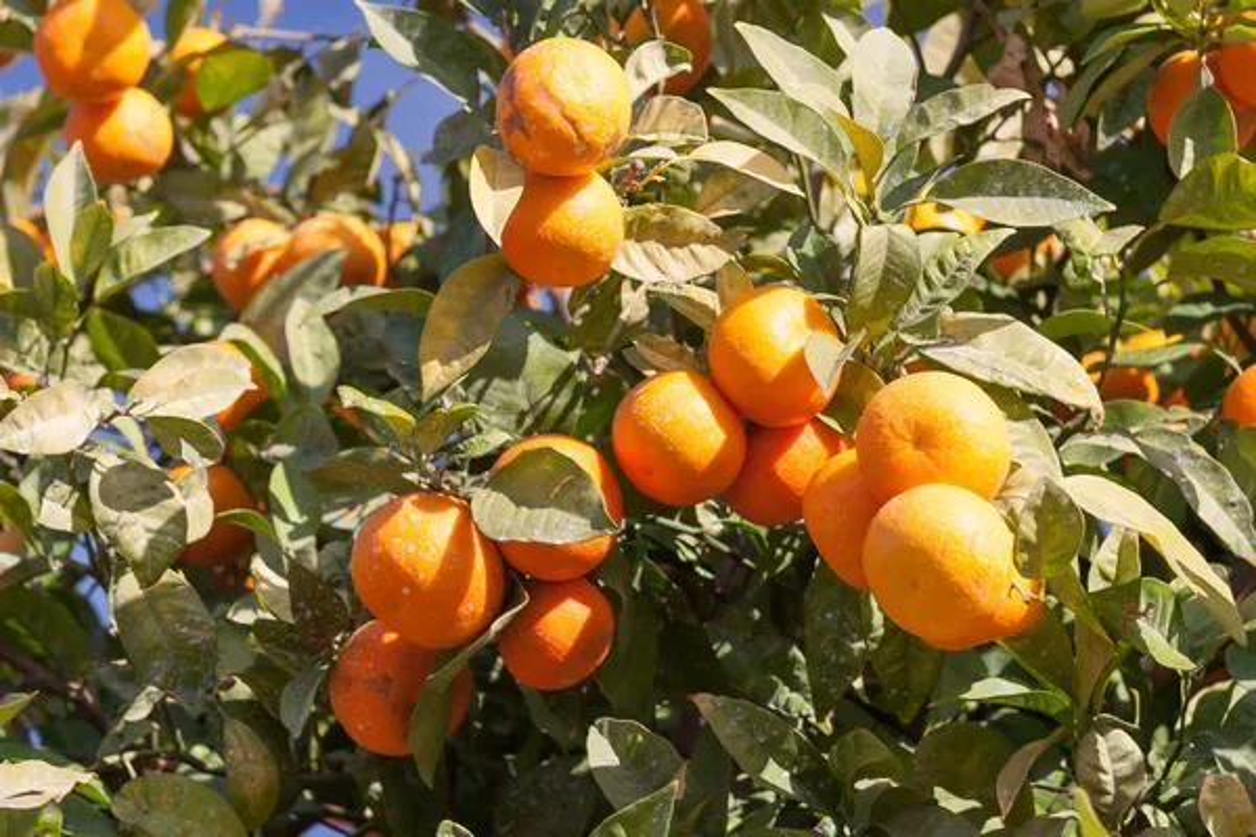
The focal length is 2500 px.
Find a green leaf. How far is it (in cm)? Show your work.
Location: (1018, 193)
Endpoints: (934, 187), (1114, 208)
Apparent size = √((1114 - 934)² + (208 - 187)²) = 181 px
Physical size ≈ 9.0 cm
Depth = focal length × physical size / apparent size = 2500 × 9.0 / 181 = 124.3 cm
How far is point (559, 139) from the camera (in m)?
1.178
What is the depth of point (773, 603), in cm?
148.3
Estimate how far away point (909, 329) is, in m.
1.217
